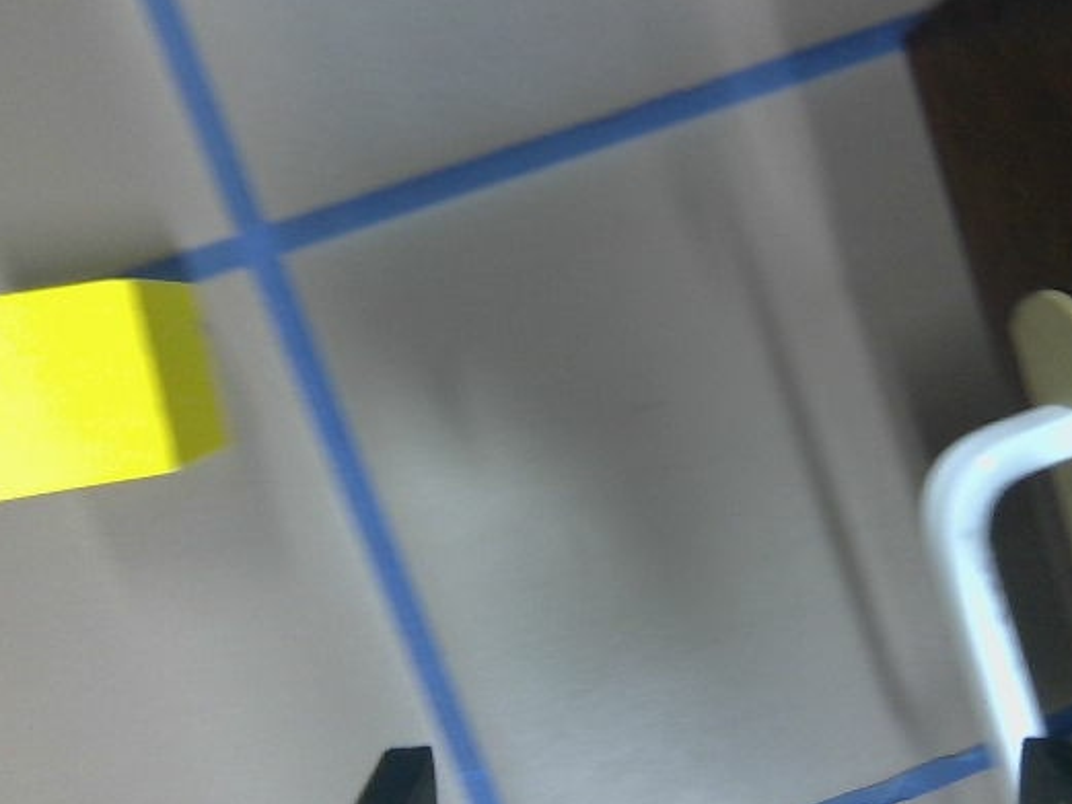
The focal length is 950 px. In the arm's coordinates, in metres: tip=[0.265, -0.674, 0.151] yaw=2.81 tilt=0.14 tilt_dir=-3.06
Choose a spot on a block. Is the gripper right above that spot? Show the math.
Block: at (99, 387)
Going straight down, the gripper lands at: (629, 570)
Offset right in the image ≈ -0.139 m
Offset up in the image ≈ 0.064 m
Image right, in the arm's axes = (cos(yaw), sin(yaw)) = (cos(2.81), sin(2.81)) = (-0.946, 0.326)
Image up, in the arm's axes = (-sin(yaw), cos(yaw)) = (-0.326, -0.946)
Move = offset right · image right + offset up · image up = -0.139 · (-0.946, 0.326) + 0.064 · (-0.326, -0.946) = (0.111, -0.106) m
Target = tip + move = (0.265, -0.674) + (0.111, -0.106) = (0.376, -0.780) m
Distance to move = √(0.111² + (-0.106)²) = 0.153 m
Lined up (within 0.02 m)? 0.153 ≥ 0.02, so no
